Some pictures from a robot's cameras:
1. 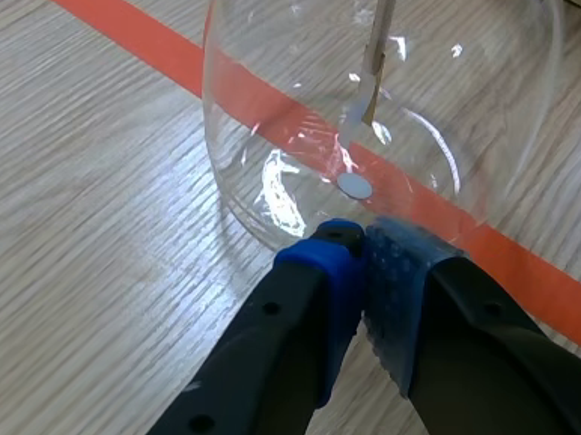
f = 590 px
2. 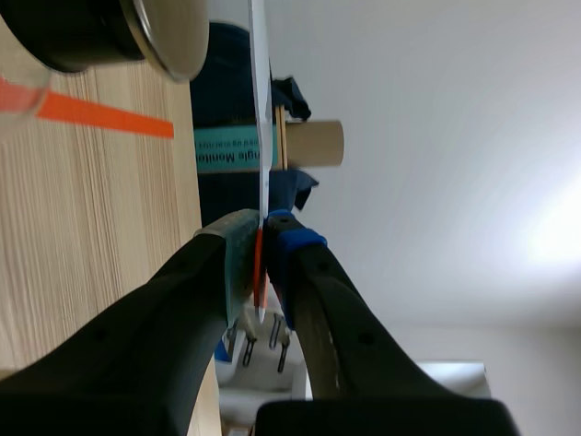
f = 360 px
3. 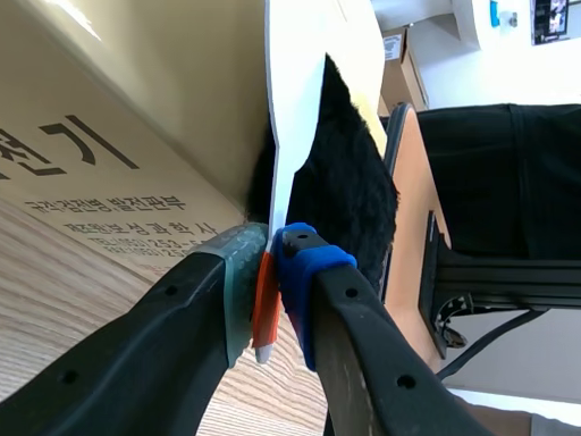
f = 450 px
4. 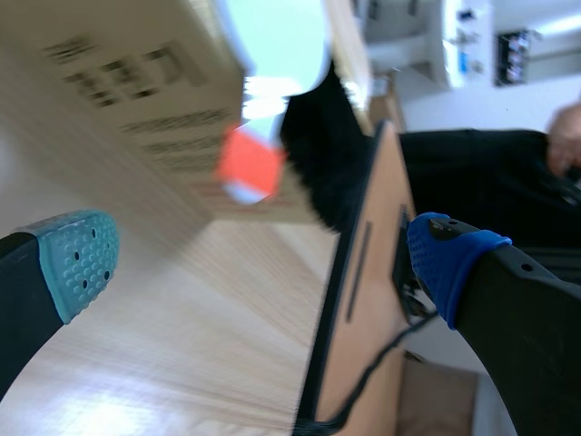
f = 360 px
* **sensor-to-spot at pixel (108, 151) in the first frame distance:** 0.203 m.
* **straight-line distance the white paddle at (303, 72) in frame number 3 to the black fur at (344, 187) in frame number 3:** 0.043 m.
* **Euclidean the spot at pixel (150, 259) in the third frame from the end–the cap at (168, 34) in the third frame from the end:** 0.309 m.
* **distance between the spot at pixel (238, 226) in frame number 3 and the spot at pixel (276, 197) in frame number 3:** 0.013 m.
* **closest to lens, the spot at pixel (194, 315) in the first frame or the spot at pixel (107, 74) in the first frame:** The spot at pixel (194, 315) in the first frame.
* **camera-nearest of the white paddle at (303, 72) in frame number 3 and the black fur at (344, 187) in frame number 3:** The white paddle.
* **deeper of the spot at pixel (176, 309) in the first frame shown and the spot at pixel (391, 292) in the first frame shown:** The spot at pixel (176, 309) in the first frame shown.
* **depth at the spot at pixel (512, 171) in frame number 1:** 0.202 m.
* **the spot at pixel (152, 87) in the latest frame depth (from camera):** 0.153 m.
